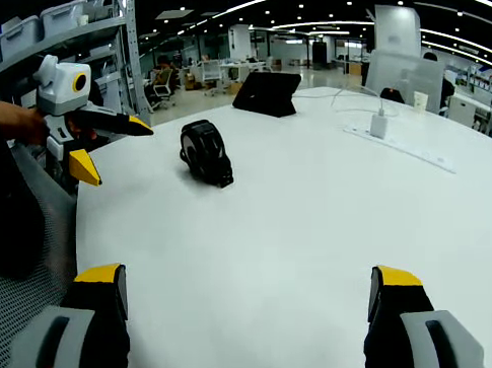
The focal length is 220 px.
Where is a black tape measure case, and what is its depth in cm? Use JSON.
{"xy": [202, 152], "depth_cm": 30.9}
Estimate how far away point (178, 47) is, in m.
5.199
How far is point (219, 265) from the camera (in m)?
0.193
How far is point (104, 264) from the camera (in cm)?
18.7
